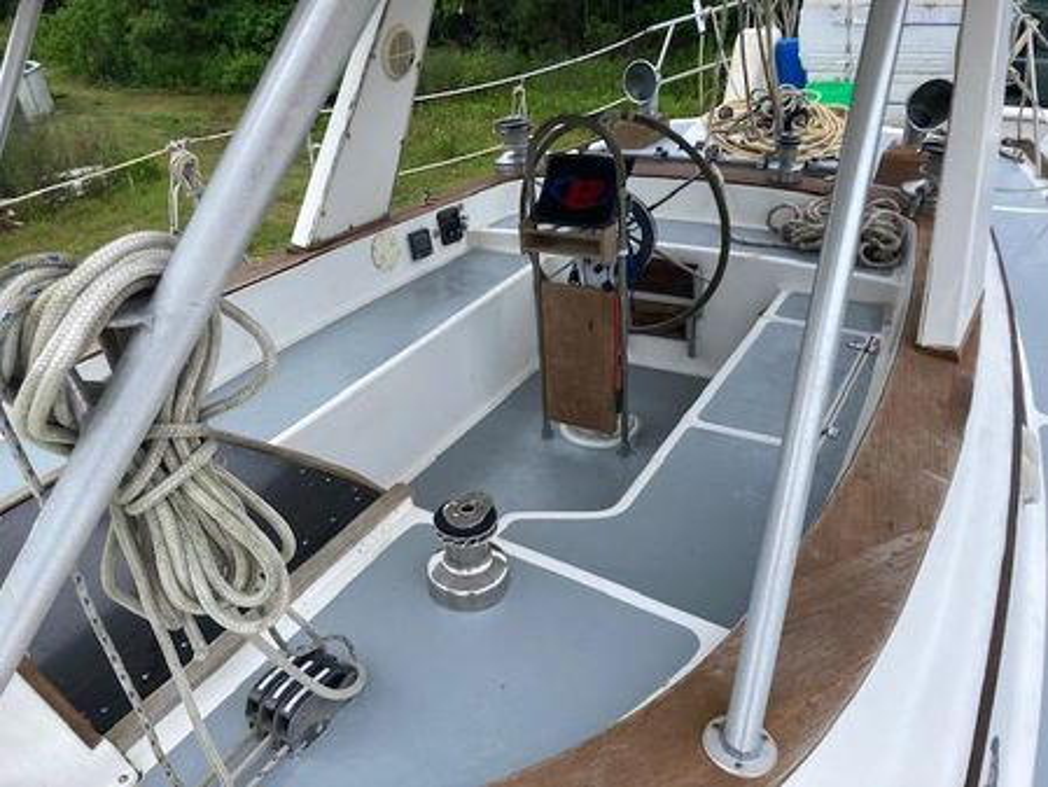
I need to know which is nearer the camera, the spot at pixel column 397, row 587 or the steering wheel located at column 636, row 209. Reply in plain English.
The spot at pixel column 397, row 587 is closer.
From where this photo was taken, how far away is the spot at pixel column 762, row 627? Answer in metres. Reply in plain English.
1.81 metres or so.
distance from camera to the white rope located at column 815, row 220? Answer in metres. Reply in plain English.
Its depth is about 3.95 metres.
